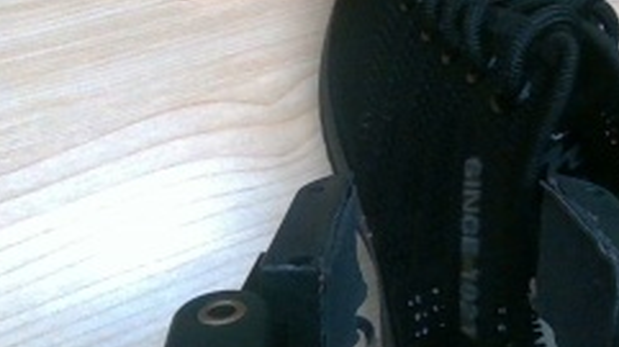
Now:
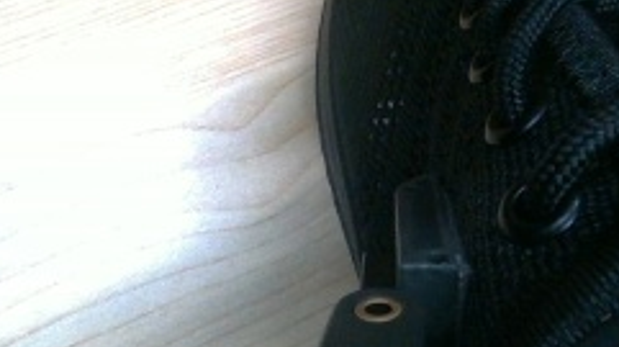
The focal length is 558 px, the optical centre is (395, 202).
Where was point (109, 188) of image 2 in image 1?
[173, 138]
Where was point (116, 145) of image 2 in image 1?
[182, 110]
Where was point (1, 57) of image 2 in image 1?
[109, 50]
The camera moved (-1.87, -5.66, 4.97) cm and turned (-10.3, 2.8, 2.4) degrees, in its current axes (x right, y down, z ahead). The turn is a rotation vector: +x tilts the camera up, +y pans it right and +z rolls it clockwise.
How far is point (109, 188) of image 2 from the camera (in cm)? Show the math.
Match in image 1: (173, 138)
Lens distortion: small
Without the rotation = (173, 138) rotated by (10.3, -2.8, -2.4) degrees = (127, 41)
Disparity in y = 41 - 188 = -147 px
Pixels from centre = 41 - 202 = -161 px
Depth = (focal length * move down - pixels from centre * move ahead) / disparity = (558 * (-5.66) - (-161) * 4.97) / (-147) = (-3158.28 - (-800.17)) / (-147) = -2358.11 / (-147) = 16.0 cm
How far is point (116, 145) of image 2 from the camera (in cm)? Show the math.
Match in image 1: (182, 110)
Lens distortion: small
Without the rotation = (182, 110) rotated by (10.3, -2.8, -2.4) degrees = (133, 10)
Disparity in y = 10 - 145 = -135 px
Pixels from centre = 10 - 202 = -192 px
Depth = (focal length * move down - pixels from centre * move ahead) / disparity = (558 * (-5.66) - (-192) * 4.97) / (-135) = (-3158.28 - (-954.24)) / (-135) = -2204.04 / (-135) = 16.3 cm
